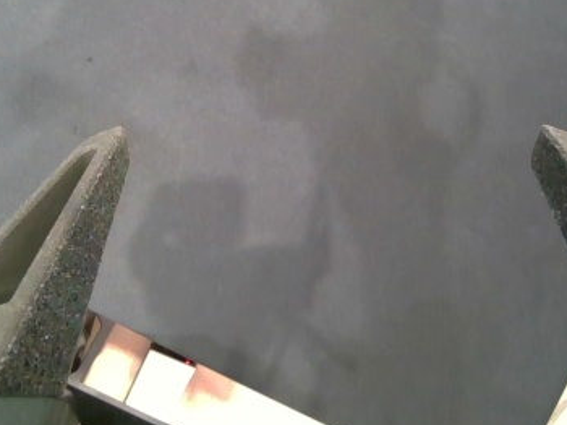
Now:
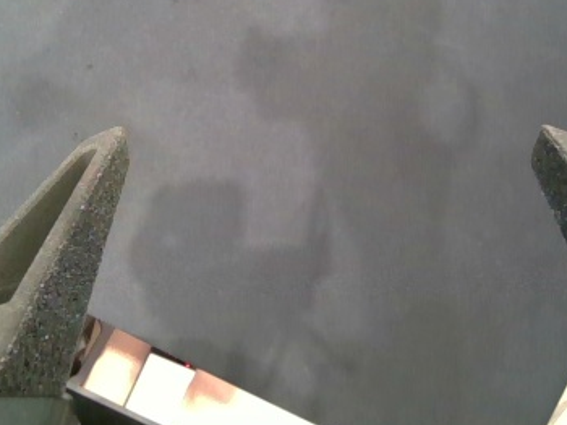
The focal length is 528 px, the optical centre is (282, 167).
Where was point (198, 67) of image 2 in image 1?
[199, 60]
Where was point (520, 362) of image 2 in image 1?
[522, 358]
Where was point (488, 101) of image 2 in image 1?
[490, 96]
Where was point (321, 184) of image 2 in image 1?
[322, 178]
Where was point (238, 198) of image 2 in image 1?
[239, 193]
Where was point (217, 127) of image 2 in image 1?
[218, 121]
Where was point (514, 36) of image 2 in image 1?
[516, 30]
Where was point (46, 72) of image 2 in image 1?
[45, 65]
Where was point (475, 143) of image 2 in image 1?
[477, 138]
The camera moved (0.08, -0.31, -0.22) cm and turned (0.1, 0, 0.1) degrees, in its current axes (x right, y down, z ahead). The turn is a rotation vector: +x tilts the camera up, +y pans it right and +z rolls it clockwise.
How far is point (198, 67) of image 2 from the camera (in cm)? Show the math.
Match in image 1: (199, 60)
Lens distortion: small
Corrected for the turn = (199, 60) rotated by (-0.1, 0, -0.1) degrees = (199, 61)
Disparity in y = 61 - 67 = -6 px, too small to triangulate
Depth by eye ~ 35.1 cm
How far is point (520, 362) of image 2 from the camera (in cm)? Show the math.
Match in image 1: (522, 358)
Lens distortion: small
Corrected for the turn = (522, 358) rotated by (-0.1, 0, -0.1) degrees = (522, 359)
Disparity in y = 359 - 362 = -3 px, too small to triangulate
Depth by eye ~ 38.5 cm
